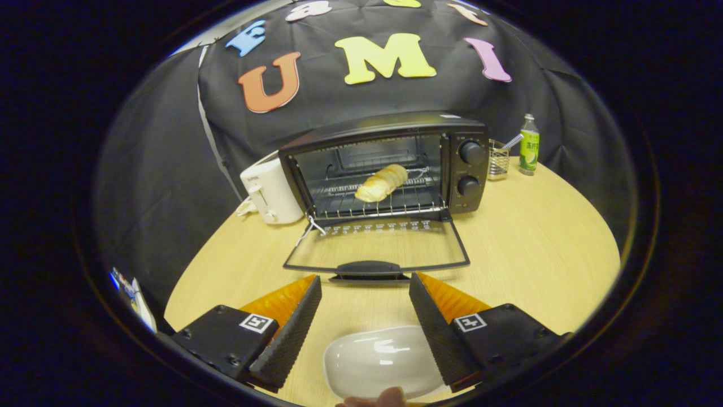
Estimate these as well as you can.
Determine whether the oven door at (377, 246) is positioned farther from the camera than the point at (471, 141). Yes.
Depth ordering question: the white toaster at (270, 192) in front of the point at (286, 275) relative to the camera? No.
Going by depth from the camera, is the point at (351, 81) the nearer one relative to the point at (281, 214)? No.
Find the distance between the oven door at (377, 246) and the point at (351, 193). 5.7 in.
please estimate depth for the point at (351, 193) 15.2 in.
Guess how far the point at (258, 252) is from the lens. 14.0 in.
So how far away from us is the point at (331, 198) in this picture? 15.1 in.
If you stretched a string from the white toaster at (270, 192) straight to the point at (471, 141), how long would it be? 15.1 in.
